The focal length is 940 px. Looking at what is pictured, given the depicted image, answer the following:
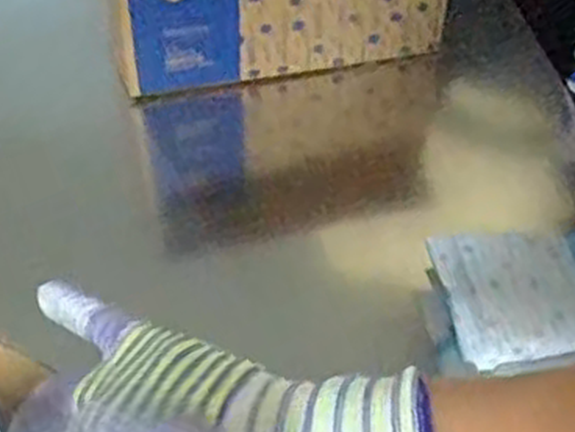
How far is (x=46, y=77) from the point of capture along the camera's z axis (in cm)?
96.2

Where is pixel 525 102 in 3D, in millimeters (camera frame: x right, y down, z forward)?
(241, -115, 955)

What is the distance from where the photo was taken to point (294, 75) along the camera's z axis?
0.71 m

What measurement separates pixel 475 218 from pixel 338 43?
41.9cm

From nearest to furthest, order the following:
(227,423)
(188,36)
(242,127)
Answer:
1. (227,423)
2. (188,36)
3. (242,127)

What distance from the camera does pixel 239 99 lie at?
71.7 centimetres

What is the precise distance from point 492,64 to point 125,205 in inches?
16.46

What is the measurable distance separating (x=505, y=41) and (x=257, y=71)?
0.32m

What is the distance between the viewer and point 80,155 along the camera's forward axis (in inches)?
39.52

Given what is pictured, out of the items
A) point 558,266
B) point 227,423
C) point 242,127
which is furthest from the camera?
point 242,127

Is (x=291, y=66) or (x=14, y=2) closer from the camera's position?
(x=291, y=66)

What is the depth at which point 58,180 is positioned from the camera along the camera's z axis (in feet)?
3.25

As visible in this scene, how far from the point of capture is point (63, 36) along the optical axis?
95.9cm

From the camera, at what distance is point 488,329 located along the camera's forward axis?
53.4 centimetres

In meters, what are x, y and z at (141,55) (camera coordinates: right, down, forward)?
(-0.105, -0.114, 0.665)

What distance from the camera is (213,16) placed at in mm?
656

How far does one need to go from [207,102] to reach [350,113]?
12.2cm

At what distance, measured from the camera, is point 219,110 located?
28.33 inches

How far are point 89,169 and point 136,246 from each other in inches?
4.05

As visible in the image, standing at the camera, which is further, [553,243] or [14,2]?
[14,2]

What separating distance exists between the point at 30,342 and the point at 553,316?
2.077ft

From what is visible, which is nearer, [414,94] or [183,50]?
[183,50]

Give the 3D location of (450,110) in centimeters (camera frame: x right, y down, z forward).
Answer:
(17.5, -11.4, 101.4)
